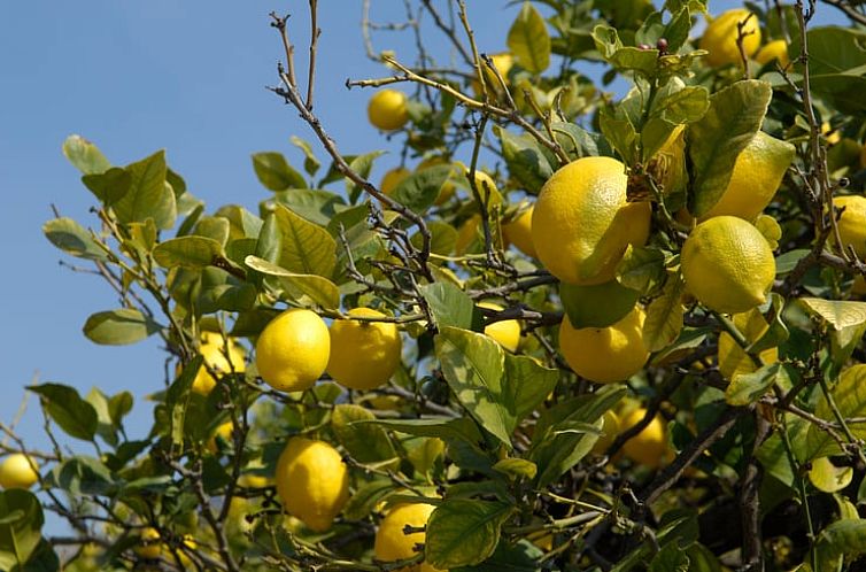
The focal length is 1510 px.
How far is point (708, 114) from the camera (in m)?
0.97
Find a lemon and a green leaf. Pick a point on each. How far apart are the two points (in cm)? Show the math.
Lemon: pixel (587, 221), depth ≈ 95.3 cm
Green leaf: pixel (724, 139), depth ≈ 96.1 cm
Offset across the image ≈ 10.2 cm
Depth offset = 96.1 − 95.3 = 0.8 cm
Distance = √(offset across the image² + depth offset²) = √(10.2² + 0.8²) = 10.2 cm
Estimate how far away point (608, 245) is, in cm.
96.4
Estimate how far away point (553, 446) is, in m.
1.05
